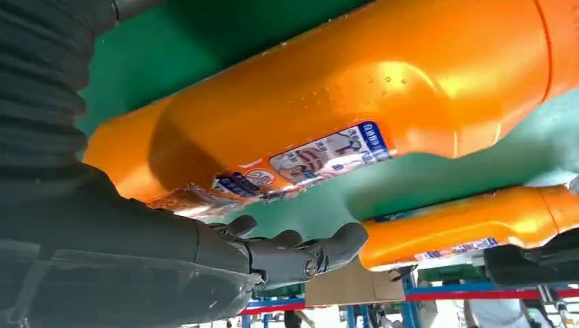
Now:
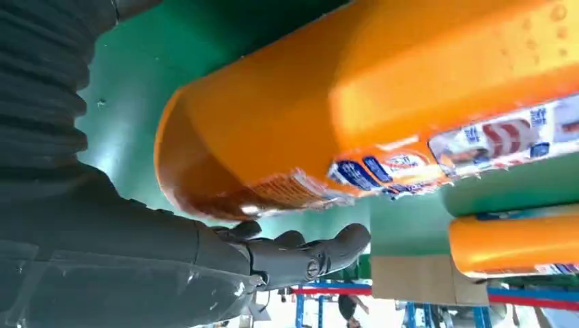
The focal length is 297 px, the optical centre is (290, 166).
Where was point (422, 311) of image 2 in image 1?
[361, 318]
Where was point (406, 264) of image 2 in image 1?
[334, 271]
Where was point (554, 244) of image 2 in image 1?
[425, 236]
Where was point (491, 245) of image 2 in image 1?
[384, 242]
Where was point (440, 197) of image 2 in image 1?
[344, 206]
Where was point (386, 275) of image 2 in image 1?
[317, 284]
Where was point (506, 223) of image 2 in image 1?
[394, 223]
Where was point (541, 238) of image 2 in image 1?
[416, 232]
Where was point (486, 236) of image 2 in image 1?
[381, 235]
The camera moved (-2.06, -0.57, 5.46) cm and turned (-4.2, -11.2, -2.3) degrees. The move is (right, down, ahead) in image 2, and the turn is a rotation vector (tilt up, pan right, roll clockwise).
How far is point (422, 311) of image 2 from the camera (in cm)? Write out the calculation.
Match in image 1: (361, 318)
Lens distortion: small
With the camera's turn undone = (361, 318) rotated by (4.2, 11.2, 2.3) degrees = (416, 304)
Disparity in y = 304 − 311 = -7 px, too small to triangulate
Estimated depth ≈ 257.4 cm
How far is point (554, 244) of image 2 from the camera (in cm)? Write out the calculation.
Match in image 1: (425, 236)
Lens distortion: small
With the camera's turn undone = (425, 236) rotated by (4.2, 11.2, 2.3) degrees = (497, 227)
Disparity in x = 497 − 554 = -57 px
Pixels from centre = 497 − 290 = 207 px
Depth = (focal length × move right − pixels from centre × move ahead) / disparity = (297 × (-2.06) − 207 × 5.46) / (-57) = (-611.82 − 1130.22) / (-57) = -1742.04 / (-57) = 30.6 cm
